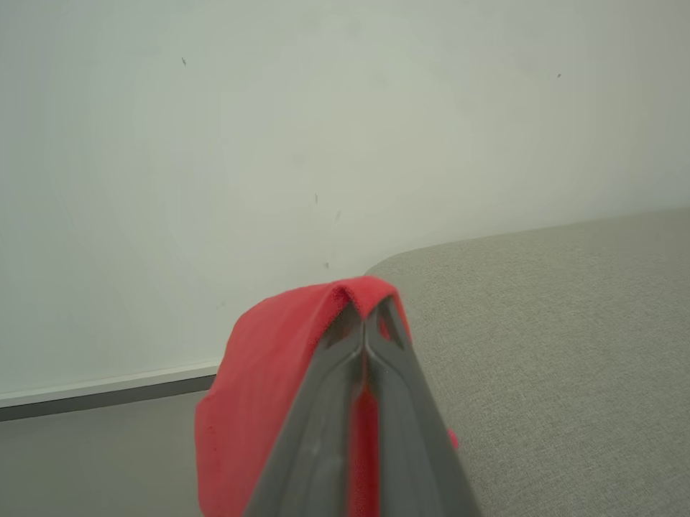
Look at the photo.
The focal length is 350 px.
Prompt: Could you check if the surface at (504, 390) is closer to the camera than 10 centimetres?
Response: no

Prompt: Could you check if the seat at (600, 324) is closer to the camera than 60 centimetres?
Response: yes

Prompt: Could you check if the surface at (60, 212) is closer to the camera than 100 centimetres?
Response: yes

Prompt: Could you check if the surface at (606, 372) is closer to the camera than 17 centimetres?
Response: no

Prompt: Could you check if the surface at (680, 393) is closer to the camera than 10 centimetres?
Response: no

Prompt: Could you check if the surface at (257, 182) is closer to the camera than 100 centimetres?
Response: yes

